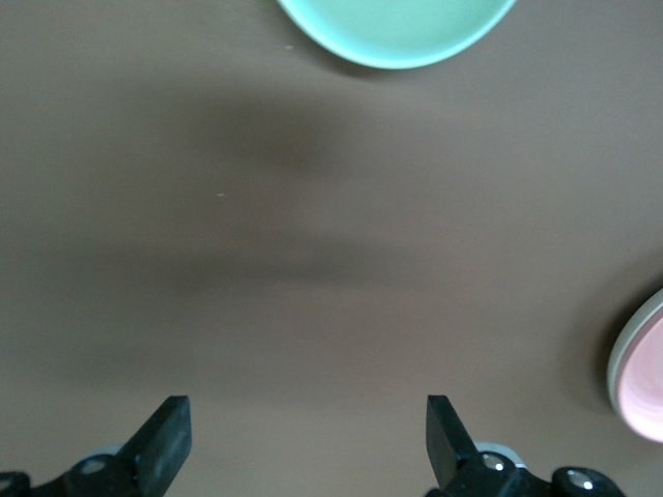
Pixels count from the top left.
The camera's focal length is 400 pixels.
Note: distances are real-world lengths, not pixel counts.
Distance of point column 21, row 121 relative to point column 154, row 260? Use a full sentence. From point column 154, row 260 to point column 21, row 121 it is 4.6 in.
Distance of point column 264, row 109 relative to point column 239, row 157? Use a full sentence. From point column 239, row 157 to point column 264, row 109 it is 1.4 in.
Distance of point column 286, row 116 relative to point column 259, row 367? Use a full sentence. From point column 259, row 367 to point column 286, row 116 it is 8.1 in.
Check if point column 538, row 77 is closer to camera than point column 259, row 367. Yes
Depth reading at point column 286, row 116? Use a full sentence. Point column 286, row 116 lies at roughly 10.2 in from the camera.
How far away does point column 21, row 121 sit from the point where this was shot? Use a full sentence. The camera is separated from point column 21, row 121 by 9.7 in.
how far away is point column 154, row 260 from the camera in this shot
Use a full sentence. The estimated depth of point column 154, row 260 from the camera is 11.5 in.
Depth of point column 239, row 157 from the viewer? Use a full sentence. The distance between the lens and point column 239, row 157 is 10.5 in.
